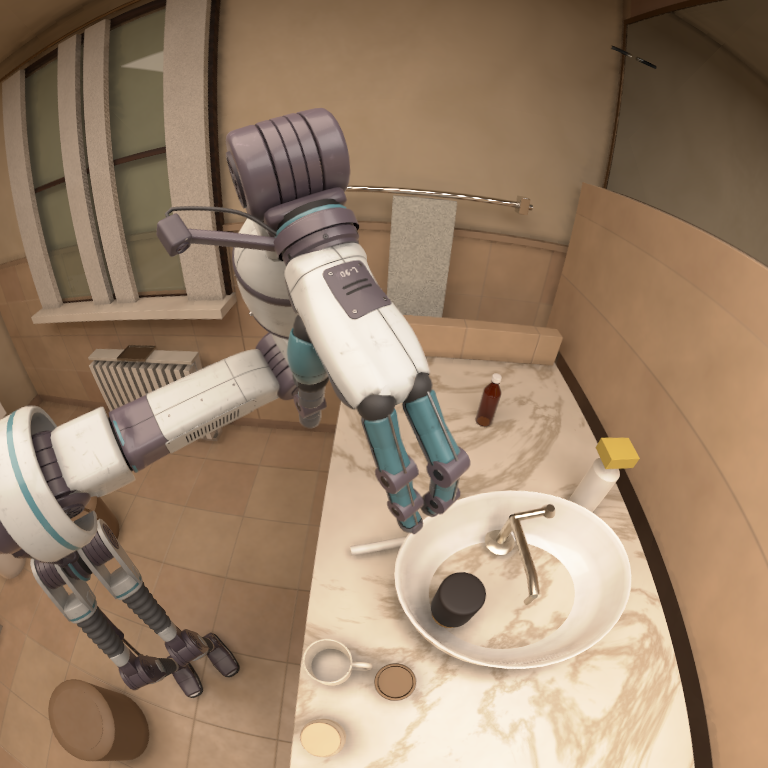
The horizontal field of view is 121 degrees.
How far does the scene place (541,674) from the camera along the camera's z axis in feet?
1.712

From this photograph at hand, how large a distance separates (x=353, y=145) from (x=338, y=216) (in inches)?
53.06

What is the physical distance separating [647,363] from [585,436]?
327mm

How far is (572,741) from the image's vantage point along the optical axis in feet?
1.273

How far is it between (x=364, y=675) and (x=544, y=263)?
1683mm

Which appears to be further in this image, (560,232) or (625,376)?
(560,232)

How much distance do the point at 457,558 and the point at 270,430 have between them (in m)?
1.735

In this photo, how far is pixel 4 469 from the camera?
0.885 feet

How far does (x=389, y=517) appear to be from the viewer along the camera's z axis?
0.839 m

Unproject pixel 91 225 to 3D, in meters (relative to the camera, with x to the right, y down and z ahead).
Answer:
(-1.493, -0.809, 1.298)

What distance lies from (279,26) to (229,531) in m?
2.352

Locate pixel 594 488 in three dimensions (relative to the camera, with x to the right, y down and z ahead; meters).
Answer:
(0.525, 0.261, 0.773)

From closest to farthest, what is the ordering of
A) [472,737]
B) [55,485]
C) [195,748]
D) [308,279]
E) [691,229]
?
1. [308,279]
2. [55,485]
3. [472,737]
4. [691,229]
5. [195,748]

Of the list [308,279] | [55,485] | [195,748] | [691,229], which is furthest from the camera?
[195,748]

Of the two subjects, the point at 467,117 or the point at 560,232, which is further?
the point at 560,232

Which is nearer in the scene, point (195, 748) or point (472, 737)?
point (472, 737)

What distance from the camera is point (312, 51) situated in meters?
0.993

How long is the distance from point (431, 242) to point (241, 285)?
46.46 inches

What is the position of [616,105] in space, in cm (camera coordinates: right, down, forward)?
(101.7, -121.8, 101.6)

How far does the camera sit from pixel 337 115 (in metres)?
1.178

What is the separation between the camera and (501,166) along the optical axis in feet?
4.214

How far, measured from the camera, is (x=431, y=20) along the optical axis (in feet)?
2.949

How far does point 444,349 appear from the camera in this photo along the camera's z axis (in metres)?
1.375
